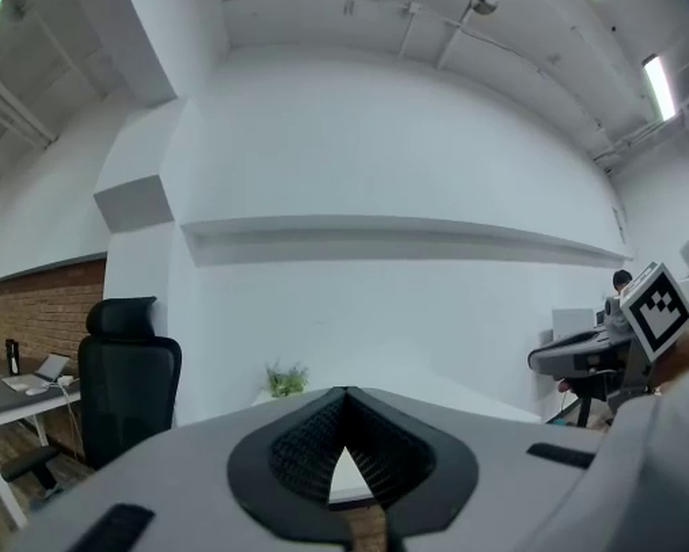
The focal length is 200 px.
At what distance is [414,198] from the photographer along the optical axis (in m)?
0.88

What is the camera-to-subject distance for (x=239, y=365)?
31.06 inches

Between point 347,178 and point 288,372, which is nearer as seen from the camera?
point 288,372

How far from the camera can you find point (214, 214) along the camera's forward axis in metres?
0.74

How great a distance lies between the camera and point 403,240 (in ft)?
3.34

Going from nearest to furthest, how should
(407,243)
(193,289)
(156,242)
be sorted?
1. (156,242)
2. (193,289)
3. (407,243)

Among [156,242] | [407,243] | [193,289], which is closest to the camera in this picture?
[156,242]

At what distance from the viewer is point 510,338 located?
1.02 m

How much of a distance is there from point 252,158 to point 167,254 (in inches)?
21.59

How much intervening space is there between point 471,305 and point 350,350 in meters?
0.70

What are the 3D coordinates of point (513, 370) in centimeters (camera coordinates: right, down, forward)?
(105.6, 58.4, 99.3)

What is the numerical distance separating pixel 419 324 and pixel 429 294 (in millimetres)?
159

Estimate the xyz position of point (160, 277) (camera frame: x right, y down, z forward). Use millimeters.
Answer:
(-718, 0, 641)

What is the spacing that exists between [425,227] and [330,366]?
0.81 m

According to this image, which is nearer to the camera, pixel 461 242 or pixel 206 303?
pixel 206 303

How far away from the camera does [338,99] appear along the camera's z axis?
931mm

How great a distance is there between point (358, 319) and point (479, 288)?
72.8cm

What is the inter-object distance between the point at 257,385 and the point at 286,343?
0.23m

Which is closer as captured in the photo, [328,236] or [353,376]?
[353,376]

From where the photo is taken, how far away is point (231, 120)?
2.720 ft

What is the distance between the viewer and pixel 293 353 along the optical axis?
0.84 meters

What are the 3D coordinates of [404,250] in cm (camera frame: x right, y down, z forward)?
(30.5, -13.1, 101.0)

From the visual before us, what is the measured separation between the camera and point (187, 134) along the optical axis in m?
0.71
